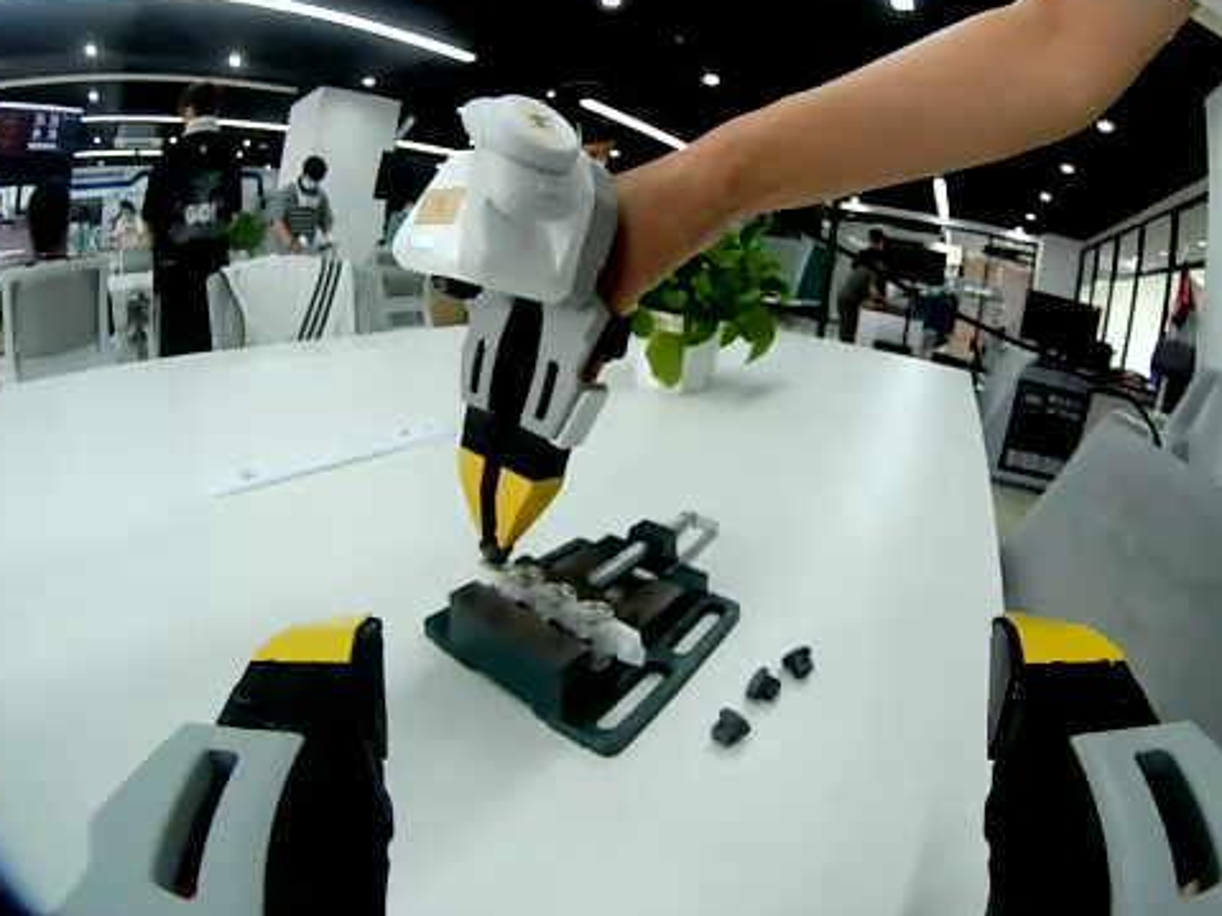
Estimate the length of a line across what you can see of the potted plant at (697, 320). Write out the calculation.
Real span: about 25.3 cm
Endpoints: (646, 349), (780, 275)
Apparent span = sqrt((780 - 646)^2 + (349 - 275)^2) = 153 px
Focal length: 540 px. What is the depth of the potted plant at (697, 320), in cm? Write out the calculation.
Depth = focal length * real span / apparent span = 540 * 25.3 / 153 = 89.3 cm
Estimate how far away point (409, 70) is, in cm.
430.8
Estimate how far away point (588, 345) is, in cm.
22.4
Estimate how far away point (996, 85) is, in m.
0.186
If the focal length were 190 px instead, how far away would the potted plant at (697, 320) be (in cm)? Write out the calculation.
Depth = focal length * real span / apparent span = 190 * 25.3 / 153 = 31.4 cm
